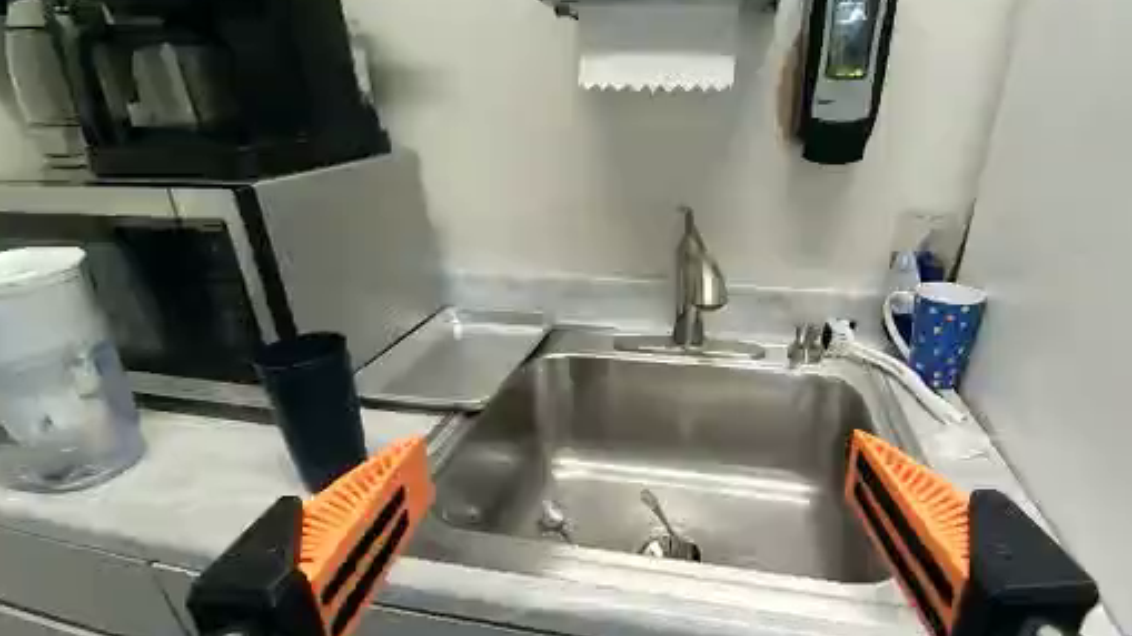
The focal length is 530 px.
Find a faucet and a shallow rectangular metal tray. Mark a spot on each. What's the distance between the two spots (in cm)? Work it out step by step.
Faucet: at (699, 287), depth ≈ 83.3 cm
Shallow rectangular metal tray: at (452, 361), depth ≈ 87.7 cm
Offset in the image plane ≈ 42.0 cm
Depth offset = 87.7 − 83.3 = 4.4 cm
Distance = √(offset in the image plane² + depth offset²) = √(42.0² + 4.4²) = 42.2 cm
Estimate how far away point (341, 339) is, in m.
0.582
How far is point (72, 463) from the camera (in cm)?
57.8
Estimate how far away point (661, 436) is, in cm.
91.0
